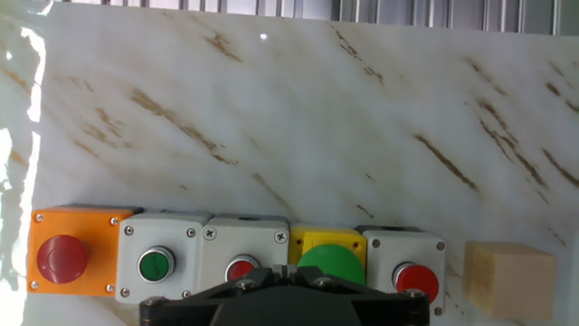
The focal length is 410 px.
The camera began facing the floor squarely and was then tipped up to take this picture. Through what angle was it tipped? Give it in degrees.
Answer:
3
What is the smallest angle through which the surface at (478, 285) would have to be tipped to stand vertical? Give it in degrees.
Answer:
4
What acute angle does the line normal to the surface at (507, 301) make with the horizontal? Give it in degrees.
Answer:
87
